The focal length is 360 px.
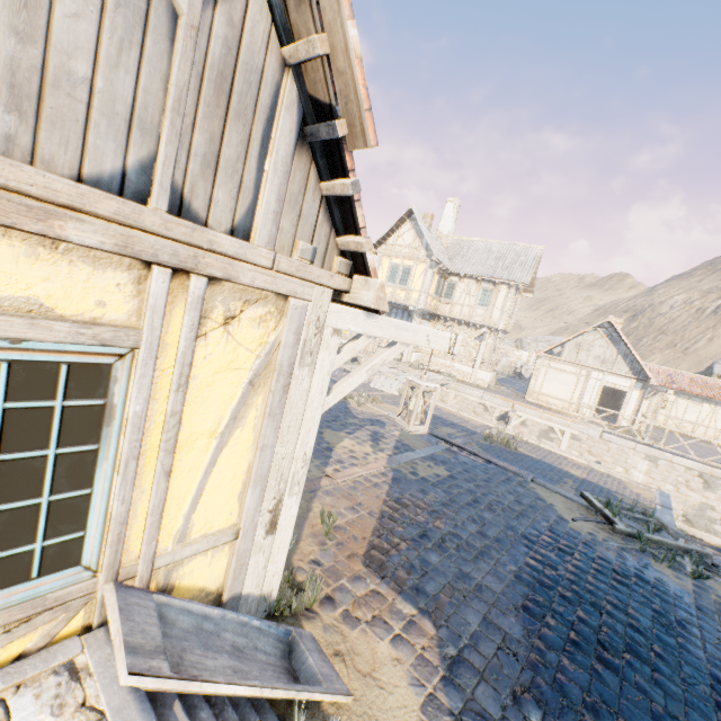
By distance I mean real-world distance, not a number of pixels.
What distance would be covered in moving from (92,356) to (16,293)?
1.28ft

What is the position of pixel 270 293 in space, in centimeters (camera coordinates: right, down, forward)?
(-60, -45, 242)

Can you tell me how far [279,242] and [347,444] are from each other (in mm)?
6146

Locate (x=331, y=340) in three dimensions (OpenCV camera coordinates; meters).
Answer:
(-0.23, -0.16, 2.95)

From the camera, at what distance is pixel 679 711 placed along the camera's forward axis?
341cm

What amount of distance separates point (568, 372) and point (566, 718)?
22.1m

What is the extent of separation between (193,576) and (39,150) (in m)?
2.65

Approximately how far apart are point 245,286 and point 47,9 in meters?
1.33

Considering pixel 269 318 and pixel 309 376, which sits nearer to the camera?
pixel 269 318

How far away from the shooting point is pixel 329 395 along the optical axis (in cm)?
311

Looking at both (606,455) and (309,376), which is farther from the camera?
(606,455)

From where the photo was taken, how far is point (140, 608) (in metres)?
2.04

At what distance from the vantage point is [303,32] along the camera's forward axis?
6.49ft

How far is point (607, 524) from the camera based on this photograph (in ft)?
23.7

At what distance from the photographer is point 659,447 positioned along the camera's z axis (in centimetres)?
1727

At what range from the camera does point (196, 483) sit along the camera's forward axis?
238cm

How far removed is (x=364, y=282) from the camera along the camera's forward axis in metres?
2.86

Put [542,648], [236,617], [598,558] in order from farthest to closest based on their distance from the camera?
[598,558]
[542,648]
[236,617]

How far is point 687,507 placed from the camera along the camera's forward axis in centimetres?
1667

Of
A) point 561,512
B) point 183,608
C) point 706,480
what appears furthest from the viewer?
point 706,480

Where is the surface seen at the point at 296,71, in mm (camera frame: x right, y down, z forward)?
(-373, -1692, 2111)

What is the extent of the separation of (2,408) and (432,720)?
3.53 m

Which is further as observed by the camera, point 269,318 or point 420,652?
point 420,652
